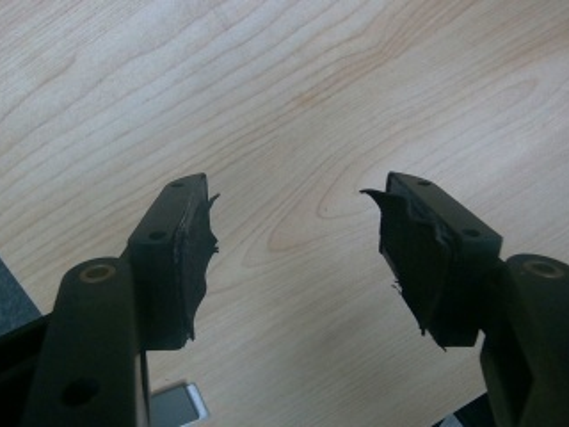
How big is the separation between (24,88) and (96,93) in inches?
1.41

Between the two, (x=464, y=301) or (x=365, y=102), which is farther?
(x=365, y=102)

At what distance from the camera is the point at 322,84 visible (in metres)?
0.19

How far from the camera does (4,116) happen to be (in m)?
0.18

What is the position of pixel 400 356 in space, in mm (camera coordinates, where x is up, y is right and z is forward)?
(-75, 61, 204)

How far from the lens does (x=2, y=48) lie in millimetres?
181

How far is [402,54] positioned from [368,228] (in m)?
0.09

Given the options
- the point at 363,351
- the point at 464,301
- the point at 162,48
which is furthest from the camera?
the point at 363,351

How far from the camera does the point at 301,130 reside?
0.618 feet

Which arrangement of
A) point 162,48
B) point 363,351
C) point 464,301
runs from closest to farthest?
point 464,301 < point 162,48 < point 363,351

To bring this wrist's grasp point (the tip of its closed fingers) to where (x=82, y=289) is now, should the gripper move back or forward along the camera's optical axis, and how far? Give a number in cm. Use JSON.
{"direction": "back", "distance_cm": 3.8}

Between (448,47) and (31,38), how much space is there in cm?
20.2

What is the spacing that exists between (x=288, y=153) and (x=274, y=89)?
31mm

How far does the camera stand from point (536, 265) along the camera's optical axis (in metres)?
0.08

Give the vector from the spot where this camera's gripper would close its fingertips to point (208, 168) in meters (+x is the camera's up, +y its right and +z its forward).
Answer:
(0.018, -0.038, 0.081)

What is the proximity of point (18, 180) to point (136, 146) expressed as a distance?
6.2cm

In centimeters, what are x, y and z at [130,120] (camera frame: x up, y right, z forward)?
(4.6, -7.6, 18.7)

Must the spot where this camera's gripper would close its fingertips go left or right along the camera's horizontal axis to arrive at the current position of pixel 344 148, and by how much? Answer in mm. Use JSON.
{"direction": "right", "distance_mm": 28}

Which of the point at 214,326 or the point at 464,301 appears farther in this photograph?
the point at 214,326

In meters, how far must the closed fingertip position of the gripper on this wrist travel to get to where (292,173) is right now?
0.08

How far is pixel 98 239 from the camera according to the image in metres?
0.19

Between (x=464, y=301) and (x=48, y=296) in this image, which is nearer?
(x=464, y=301)

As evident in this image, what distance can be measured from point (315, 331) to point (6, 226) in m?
0.17

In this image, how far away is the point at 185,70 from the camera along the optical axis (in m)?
0.18

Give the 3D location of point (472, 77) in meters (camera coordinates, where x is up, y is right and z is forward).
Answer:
(0.066, 0.091, 0.190)

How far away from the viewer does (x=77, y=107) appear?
185mm

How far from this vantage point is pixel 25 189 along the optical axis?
18.8 centimetres
